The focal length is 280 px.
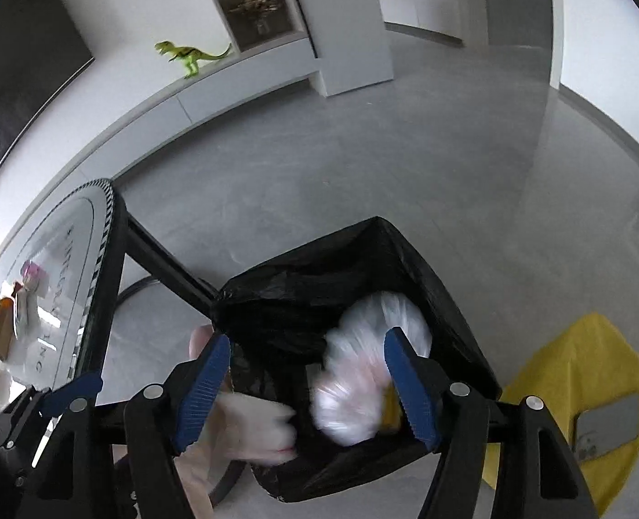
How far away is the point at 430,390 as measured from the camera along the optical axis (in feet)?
0.248

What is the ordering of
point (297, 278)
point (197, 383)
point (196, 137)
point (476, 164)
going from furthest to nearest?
1. point (196, 137)
2. point (476, 164)
3. point (297, 278)
4. point (197, 383)

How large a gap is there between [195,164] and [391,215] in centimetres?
95.6

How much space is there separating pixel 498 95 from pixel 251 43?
3.887ft

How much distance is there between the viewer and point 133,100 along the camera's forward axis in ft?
3.459

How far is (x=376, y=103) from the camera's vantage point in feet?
3.572

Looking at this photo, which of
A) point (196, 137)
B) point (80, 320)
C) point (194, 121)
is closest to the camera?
point (80, 320)

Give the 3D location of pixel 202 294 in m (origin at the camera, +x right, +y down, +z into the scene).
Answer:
(-0.220, 0.067, 0.491)

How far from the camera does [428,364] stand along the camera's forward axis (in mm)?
89

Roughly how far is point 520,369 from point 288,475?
0.466 meters

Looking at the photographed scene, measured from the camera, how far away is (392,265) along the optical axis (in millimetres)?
442

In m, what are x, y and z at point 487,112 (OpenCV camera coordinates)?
(0.715, -0.621, 0.902)

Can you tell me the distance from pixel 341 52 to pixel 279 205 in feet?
2.758

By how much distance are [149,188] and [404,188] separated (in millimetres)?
1182

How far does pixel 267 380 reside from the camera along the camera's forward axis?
39.7 cm

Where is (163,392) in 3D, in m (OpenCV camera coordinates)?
(-0.046, 0.040, 0.067)

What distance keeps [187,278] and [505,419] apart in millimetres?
503

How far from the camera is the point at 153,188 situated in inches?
45.82

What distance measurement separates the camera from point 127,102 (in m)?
1.045

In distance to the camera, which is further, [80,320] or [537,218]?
[537,218]

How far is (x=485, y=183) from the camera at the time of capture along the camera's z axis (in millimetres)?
700

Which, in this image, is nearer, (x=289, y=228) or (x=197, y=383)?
(x=197, y=383)

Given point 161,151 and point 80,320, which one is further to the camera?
point 161,151
